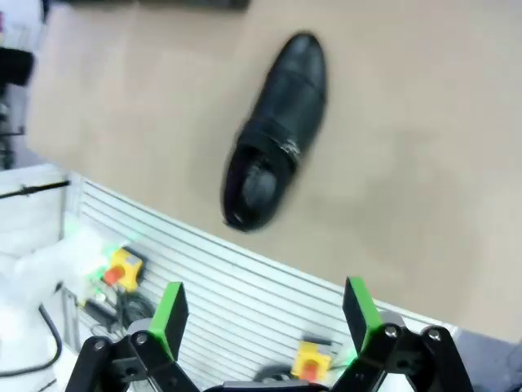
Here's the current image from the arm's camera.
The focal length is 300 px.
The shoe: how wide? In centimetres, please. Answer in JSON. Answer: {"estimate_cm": 8.4}
